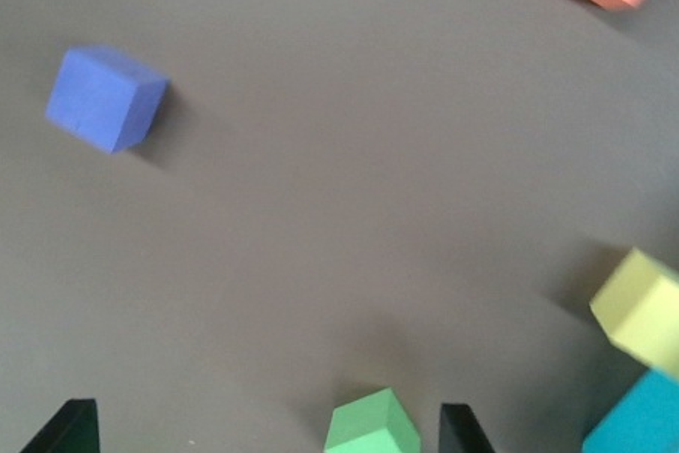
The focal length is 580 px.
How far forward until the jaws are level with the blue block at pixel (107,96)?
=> 29.3 centimetres
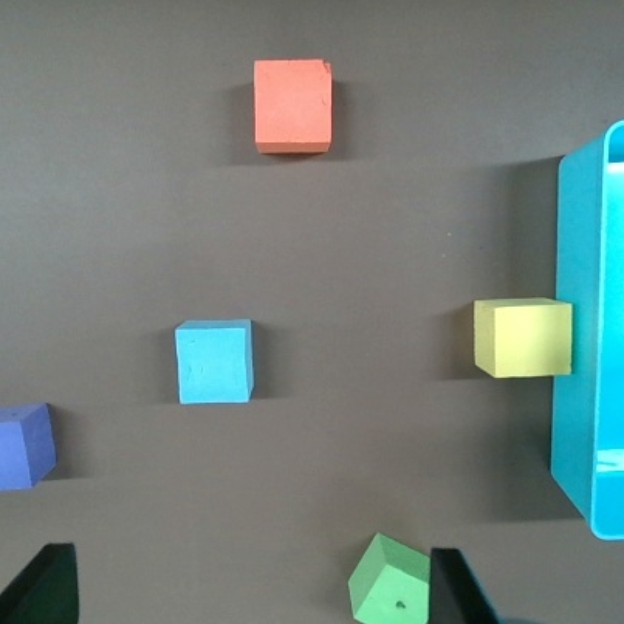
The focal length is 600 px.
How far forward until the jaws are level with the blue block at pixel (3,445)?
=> 33.6 centimetres
